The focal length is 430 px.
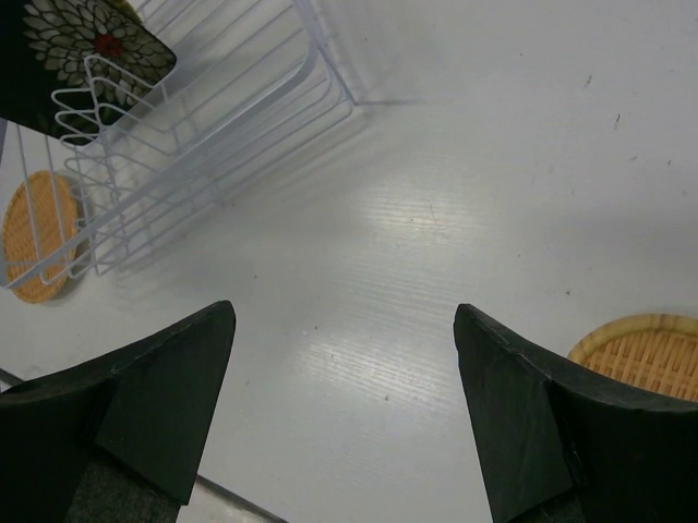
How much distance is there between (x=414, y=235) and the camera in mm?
348

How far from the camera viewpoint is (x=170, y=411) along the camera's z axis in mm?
101

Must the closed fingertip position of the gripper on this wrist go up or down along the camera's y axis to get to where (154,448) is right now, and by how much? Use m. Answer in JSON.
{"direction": "down", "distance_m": 0.023}

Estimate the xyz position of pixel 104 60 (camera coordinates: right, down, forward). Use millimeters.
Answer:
(-253, -199, 422)

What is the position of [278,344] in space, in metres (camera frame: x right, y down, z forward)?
(-0.074, 0.080, 0.401)

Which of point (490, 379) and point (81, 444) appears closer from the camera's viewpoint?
point (81, 444)

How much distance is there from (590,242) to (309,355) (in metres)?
0.24

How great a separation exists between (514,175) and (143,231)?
41.1 cm

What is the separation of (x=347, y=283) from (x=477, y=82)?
0.19 m

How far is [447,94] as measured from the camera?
1.129 feet

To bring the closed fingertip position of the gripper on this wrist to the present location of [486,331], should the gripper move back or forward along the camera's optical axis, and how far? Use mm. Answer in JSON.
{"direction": "back", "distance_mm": 37}

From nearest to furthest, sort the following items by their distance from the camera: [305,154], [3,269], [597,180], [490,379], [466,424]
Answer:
[490,379], [597,180], [466,424], [305,154], [3,269]

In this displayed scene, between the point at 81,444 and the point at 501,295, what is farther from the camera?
the point at 501,295

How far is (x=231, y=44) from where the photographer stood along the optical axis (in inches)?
17.92

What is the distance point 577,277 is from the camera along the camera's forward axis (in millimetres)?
293

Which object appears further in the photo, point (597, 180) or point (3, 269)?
point (3, 269)

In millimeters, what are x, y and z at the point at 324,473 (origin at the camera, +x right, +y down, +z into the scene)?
(-29, 186, 370)

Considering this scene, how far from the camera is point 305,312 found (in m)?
0.39

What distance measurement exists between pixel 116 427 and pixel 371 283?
0.29 meters

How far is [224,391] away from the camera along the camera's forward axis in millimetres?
427

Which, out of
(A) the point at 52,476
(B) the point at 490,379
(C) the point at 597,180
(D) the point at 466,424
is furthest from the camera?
(D) the point at 466,424

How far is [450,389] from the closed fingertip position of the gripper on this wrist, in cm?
20.9

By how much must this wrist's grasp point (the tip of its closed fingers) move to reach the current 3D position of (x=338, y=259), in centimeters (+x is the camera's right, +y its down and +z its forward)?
(-1.2, -1.8, 22.9)

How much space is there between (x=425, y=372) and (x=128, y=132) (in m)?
0.45

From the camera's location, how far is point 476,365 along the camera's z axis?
0.397 ft

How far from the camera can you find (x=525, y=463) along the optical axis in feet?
0.28

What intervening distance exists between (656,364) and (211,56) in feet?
1.62
